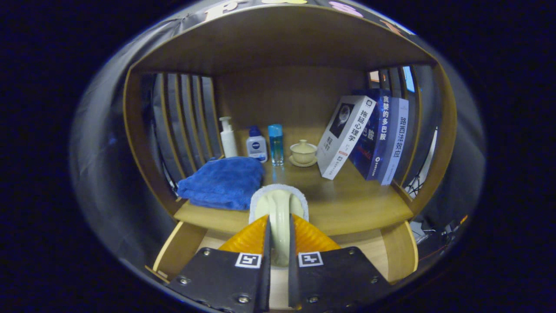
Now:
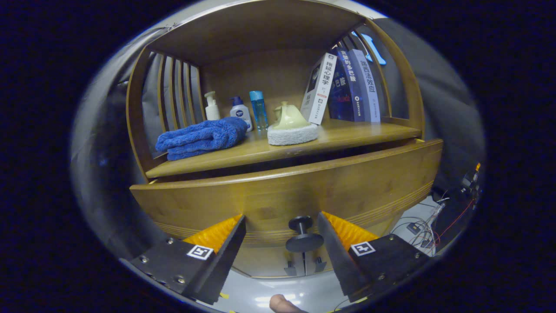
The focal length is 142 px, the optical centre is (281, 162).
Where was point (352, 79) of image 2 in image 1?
[382, 137]
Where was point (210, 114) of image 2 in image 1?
[226, 141]
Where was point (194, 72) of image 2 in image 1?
[207, 84]
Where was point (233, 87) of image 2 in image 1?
[251, 107]
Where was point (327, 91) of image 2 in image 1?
[350, 149]
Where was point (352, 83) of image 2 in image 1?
[379, 142]
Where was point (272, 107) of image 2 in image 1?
[290, 139]
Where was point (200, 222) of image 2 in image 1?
hidden
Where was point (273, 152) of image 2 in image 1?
hidden
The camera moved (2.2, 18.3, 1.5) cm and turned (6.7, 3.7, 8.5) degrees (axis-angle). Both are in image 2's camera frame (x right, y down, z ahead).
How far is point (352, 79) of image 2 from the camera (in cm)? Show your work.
Match in image 1: (382, 137)
Lens distortion: too large to triangulate
Estimated depth ≈ 27.8 cm
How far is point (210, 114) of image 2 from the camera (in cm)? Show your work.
Match in image 1: (226, 141)
Lens distortion: too large to triangulate
Estimated depth ≈ 40.9 cm
